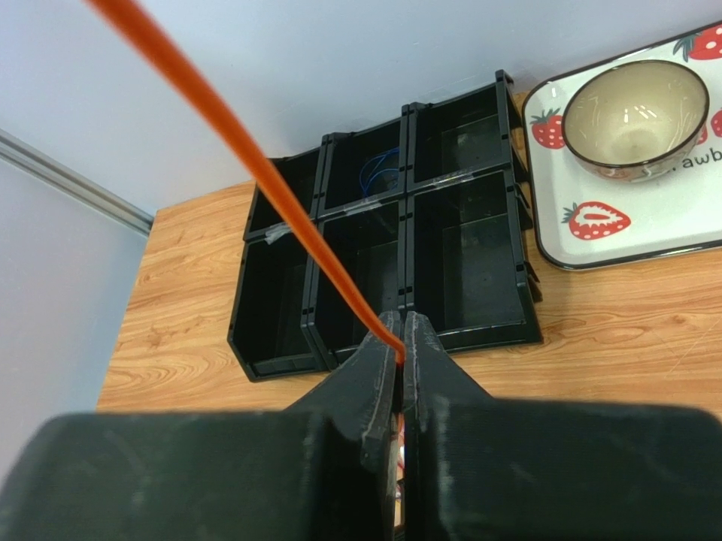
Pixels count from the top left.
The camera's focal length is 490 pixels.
I want to know how far pixel (426, 354) is from the camera. (Unit: mm) Just the number.
105
Could you tell me how far apart pixel (307, 37) and pixel (650, 421) really are (mm)? Just the number.
629
Between pixel (216, 380) and pixel (420, 240), which is nearer the lens?
pixel (420, 240)
Okay, pixel (242, 61) versus pixel (650, 421): which one's closer to the camera?
pixel (650, 421)
depth from camera for pixel (307, 37)
(Unit: mm) Just the number.
584
At what distance from the camera does pixel (530, 83) appear (mm)? Just the number.
604
How much is the distance from pixel (530, 83) to pixel (242, 61) (mm)? Just the number.
369
What's the distance between pixel (420, 240) and pixel (426, 354) (mm)? Just the number.
426
